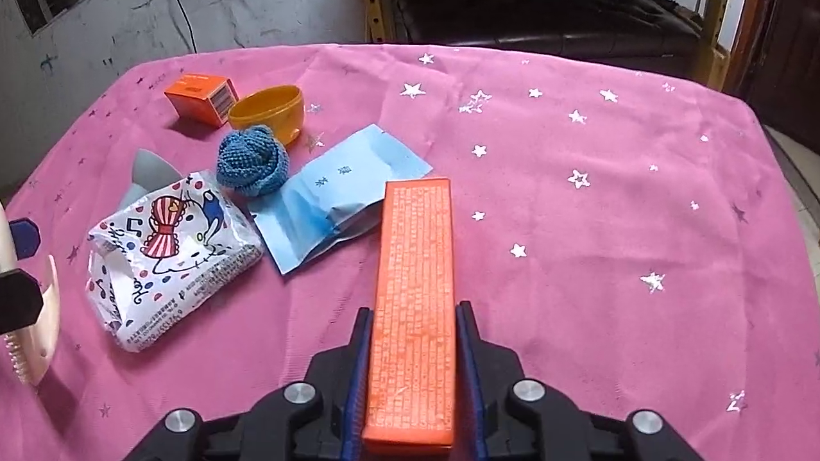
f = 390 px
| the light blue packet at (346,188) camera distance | 15 cm. |
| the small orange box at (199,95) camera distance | 21 cm. |
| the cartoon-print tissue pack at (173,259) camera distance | 14 cm. |
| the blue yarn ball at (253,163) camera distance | 16 cm. |
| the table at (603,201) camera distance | 15 cm. |
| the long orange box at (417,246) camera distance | 12 cm. |
